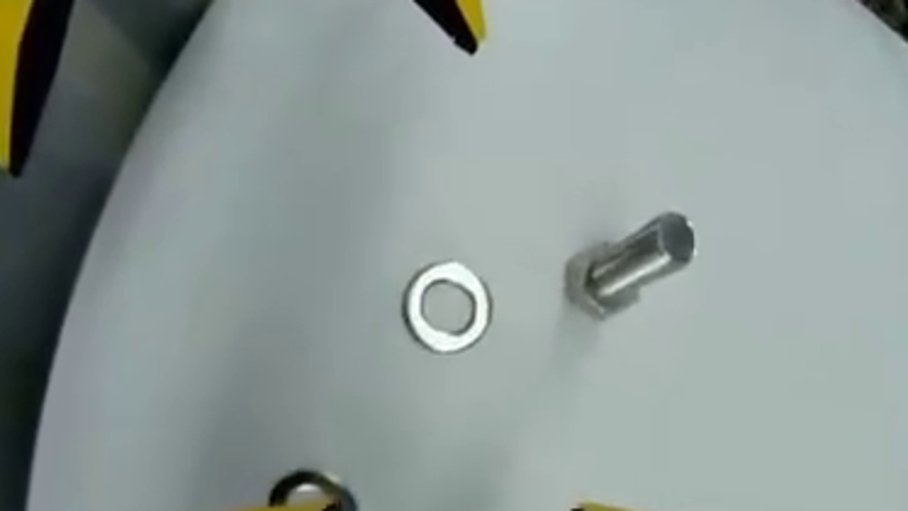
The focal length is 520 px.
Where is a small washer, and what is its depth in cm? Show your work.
Position in the image: (444, 341)
Edges: (416, 277), (478, 339)
Size in the image = √((478 − 416)² + (339 − 277)²) = 88 px
Actual size ≈ 3.5 cm
Depth = focal length × actual size / size in the image = 520 × 3.5 / 88 = 20.7 cm
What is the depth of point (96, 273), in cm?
19.1
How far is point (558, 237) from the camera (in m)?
0.219
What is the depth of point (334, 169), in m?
0.214
